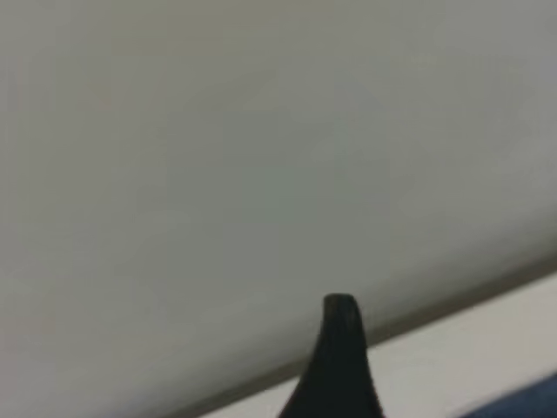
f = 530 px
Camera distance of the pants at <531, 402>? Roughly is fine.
Around 23 inches
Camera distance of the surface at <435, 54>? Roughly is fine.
Around 16 inches
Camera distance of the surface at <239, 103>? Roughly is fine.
Around 15 inches
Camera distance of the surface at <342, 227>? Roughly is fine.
Around 20 inches
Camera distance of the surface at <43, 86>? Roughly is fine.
Around 14 inches
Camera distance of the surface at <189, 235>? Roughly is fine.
Around 19 inches
